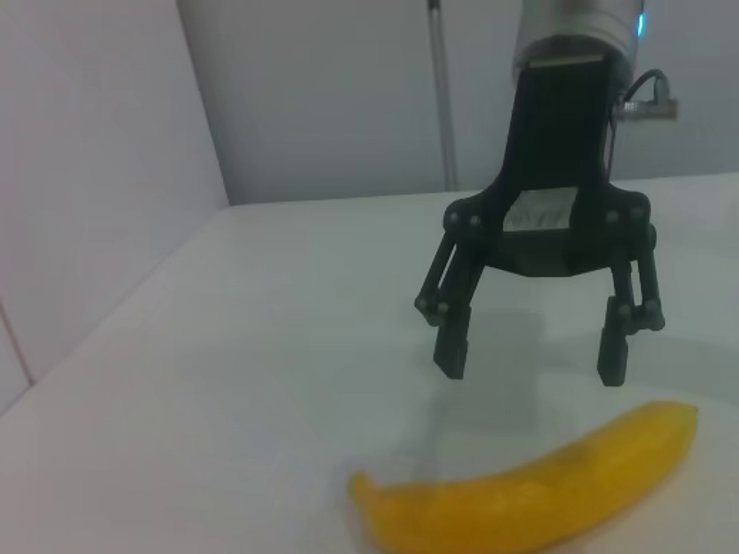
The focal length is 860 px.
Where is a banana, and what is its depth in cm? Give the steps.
Pixel: (518, 500)
Edge pixels: (368, 532), (684, 456)
Size in pixels = √((684 − 368)² + (532 − 456)²) = 325 px
Real size ≈ 16.3 cm
Depth = focal length × real size ÷ size in pixels = 860 × 16.3 ÷ 325 = 43.1 cm
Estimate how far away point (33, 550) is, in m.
0.46
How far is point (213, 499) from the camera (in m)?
0.47
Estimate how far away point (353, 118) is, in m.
0.86
